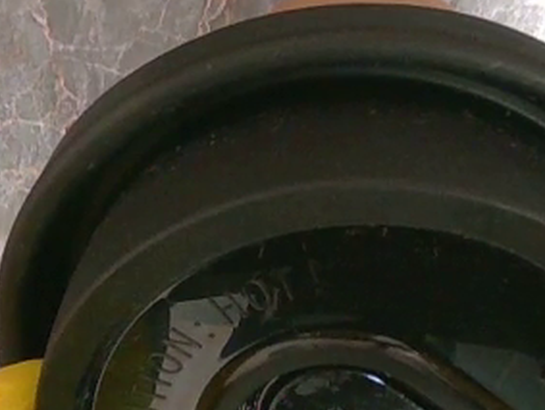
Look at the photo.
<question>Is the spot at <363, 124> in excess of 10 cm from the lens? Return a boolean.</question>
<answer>False</answer>
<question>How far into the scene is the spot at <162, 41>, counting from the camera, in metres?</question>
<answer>0.172 m</answer>
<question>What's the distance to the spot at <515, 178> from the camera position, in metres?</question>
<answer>0.069 m</answer>
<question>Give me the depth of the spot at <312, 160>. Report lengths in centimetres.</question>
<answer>6.9 cm</answer>
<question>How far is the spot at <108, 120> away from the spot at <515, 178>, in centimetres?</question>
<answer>4.3 cm</answer>
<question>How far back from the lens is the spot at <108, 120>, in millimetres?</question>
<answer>82 mm</answer>
